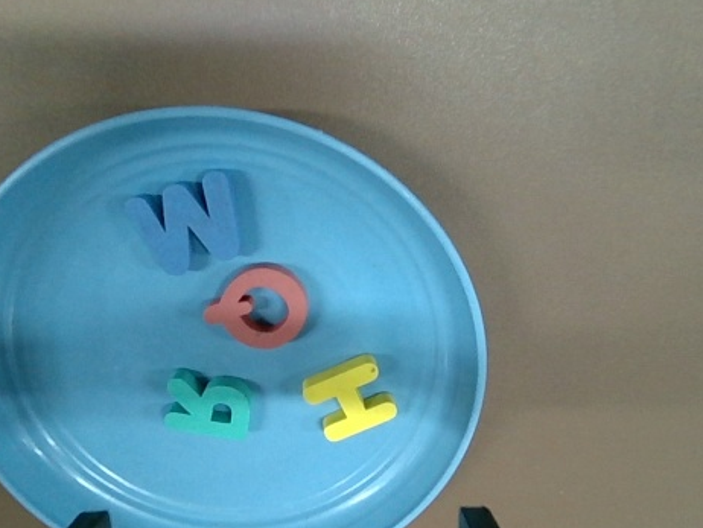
Give the depth of the point at <114, 335> relative to the camera. (in metres) Format: JSON
Answer: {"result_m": 0.225}
depth of the point at <238, 227>
(in metres) Format: JSON
Answer: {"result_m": 0.209}
Judging from the image, how far is the point at <29, 361> from the point at <134, 519> in metres? Format: JSON
Answer: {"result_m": 0.082}
